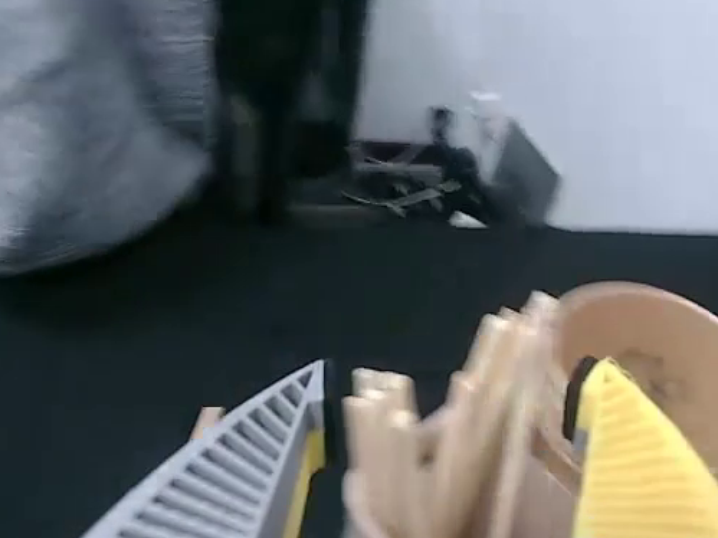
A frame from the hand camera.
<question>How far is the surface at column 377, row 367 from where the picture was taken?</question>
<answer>44.8 cm</answer>
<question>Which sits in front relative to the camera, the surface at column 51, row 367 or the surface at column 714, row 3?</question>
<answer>the surface at column 51, row 367</answer>
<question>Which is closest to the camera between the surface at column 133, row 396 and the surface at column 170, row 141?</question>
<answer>the surface at column 133, row 396</answer>
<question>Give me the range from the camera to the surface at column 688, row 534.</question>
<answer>8.3 cm</answer>
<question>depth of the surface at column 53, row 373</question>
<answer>40.5 cm</answer>
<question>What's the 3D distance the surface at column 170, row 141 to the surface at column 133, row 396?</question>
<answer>20.1 cm</answer>
